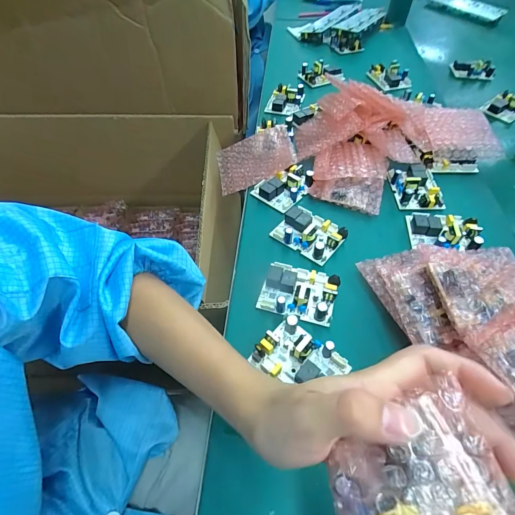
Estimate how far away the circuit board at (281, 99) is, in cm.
61.2
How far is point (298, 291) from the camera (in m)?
0.343
